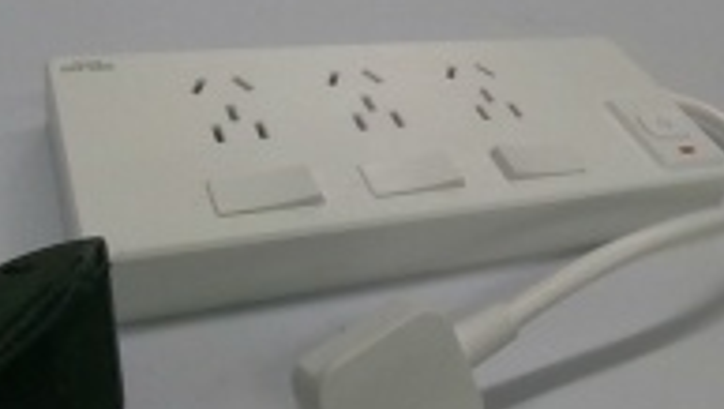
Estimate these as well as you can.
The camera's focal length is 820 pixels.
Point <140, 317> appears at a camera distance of 21.2 centimeters.
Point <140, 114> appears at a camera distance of 23.6 centimeters.
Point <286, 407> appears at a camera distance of 20.2 centimeters.
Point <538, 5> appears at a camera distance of 39.2 centimeters.
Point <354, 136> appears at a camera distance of 24.7 centimeters.
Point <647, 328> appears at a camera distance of 24.4 centimeters.
